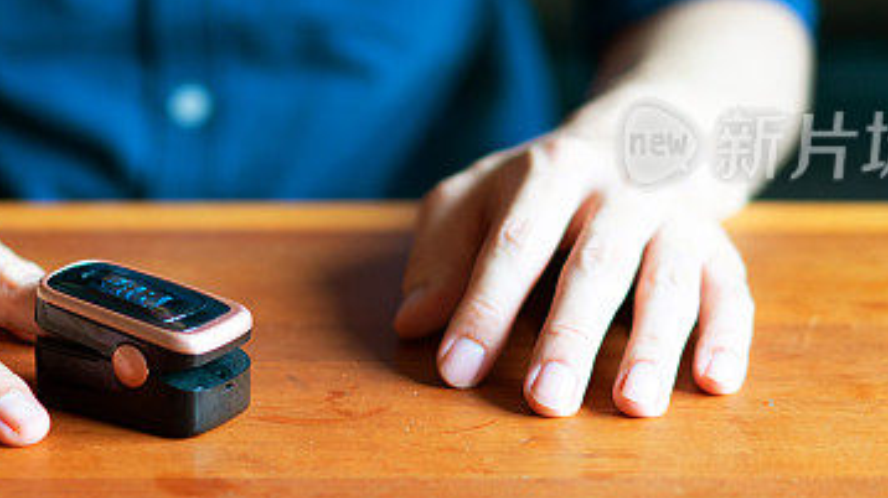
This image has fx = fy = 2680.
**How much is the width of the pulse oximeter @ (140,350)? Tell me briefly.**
The span of the pulse oximeter @ (140,350) from edge to edge is 1.4 inches.

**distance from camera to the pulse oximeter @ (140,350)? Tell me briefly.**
The estimated depth of the pulse oximeter @ (140,350) from the camera is 25.1 inches.

